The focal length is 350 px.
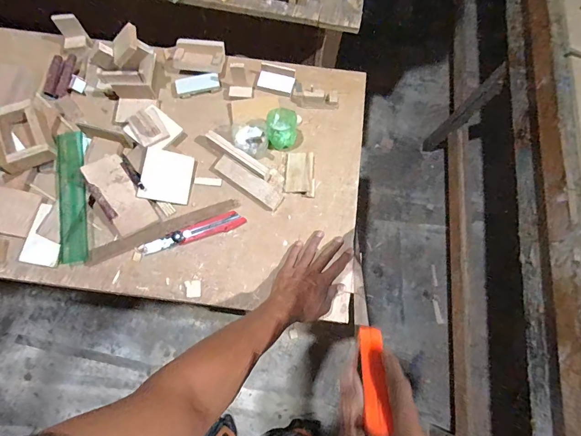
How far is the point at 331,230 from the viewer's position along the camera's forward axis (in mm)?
645

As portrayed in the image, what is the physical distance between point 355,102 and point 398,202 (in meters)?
0.845

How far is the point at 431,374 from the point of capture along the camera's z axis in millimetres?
1296

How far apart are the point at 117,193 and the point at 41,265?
17.7cm

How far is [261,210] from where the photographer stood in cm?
65.2

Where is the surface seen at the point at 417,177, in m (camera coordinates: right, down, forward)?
(0.565, -0.182, 1.547)

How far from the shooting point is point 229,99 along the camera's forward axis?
71.4 cm

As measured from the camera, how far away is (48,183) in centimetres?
65.5

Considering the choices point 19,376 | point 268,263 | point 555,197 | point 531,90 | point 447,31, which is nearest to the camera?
point 268,263

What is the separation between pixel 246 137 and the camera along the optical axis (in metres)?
0.667

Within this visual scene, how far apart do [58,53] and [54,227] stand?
0.393m

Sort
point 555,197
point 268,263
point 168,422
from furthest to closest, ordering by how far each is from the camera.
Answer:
point 555,197 → point 268,263 → point 168,422

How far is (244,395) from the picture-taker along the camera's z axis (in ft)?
4.076

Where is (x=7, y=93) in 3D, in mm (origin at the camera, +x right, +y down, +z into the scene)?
(-566, -249, 698)

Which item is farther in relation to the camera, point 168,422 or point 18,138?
point 18,138

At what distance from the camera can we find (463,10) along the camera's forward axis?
1513mm

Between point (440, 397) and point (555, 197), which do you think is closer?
point (555, 197)

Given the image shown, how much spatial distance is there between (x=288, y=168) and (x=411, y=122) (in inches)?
45.37

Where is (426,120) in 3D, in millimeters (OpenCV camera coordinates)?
(632, -452, 1613)

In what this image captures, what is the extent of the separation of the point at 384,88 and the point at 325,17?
3.155 ft

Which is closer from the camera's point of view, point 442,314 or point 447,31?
point 442,314

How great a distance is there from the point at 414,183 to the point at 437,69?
1.872 feet

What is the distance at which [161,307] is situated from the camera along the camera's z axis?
133.3 centimetres
